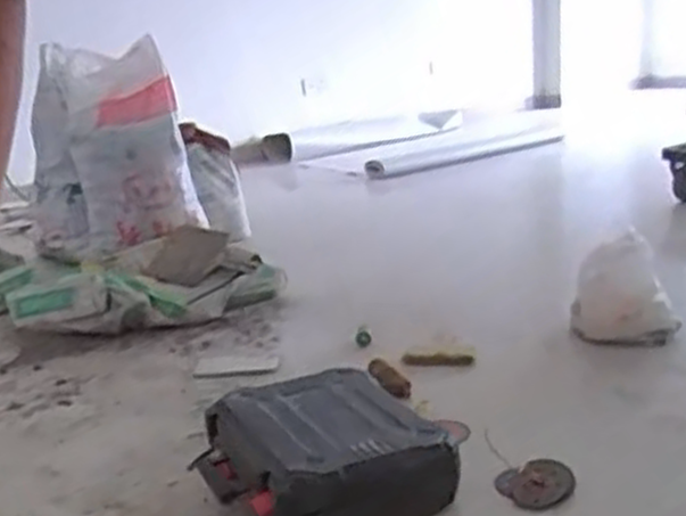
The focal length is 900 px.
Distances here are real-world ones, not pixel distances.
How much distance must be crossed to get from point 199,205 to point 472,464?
158.1 cm

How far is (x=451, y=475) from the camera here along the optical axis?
138.0cm

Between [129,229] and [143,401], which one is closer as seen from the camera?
[143,401]

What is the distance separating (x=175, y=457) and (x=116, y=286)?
668 millimetres

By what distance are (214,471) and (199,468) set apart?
2.00 inches

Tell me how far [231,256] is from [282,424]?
1089 millimetres

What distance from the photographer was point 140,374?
2.081 m

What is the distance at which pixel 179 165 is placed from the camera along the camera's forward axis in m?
2.770

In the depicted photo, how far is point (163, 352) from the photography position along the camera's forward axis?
2.200m

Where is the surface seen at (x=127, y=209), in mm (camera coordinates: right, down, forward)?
(-618, -137, 2714)

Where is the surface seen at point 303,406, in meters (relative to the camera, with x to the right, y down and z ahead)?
(-0.069, 0.258, 1.576)

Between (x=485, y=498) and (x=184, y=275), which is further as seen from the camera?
(x=184, y=275)

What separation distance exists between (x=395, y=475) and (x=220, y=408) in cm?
40.0

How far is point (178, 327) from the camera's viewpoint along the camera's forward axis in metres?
2.273

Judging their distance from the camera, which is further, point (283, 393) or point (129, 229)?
point (129, 229)

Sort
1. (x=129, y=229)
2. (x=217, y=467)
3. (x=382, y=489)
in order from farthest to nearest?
(x=129, y=229), (x=217, y=467), (x=382, y=489)

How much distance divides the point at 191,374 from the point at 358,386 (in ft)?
1.950

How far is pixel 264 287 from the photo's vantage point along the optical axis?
2.469 meters

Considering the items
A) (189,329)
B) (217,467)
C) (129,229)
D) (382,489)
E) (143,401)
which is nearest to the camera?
(382,489)

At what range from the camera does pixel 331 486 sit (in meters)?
1.342

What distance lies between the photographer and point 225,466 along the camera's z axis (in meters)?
1.535

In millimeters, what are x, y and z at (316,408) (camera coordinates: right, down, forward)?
(-45, 261, 1566)

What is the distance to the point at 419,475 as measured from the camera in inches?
53.92
